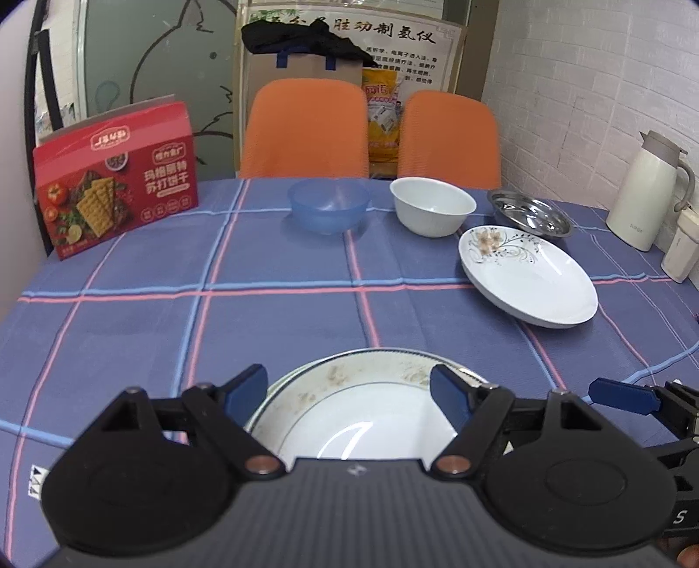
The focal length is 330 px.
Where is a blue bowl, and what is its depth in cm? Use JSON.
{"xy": [338, 216], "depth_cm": 36.5}
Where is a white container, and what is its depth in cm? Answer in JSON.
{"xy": [423, 198], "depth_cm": 45.8}
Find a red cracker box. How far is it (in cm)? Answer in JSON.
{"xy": [115, 172], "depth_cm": 30.5}
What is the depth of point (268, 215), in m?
0.416
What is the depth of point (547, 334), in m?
0.299
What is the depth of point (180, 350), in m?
0.236
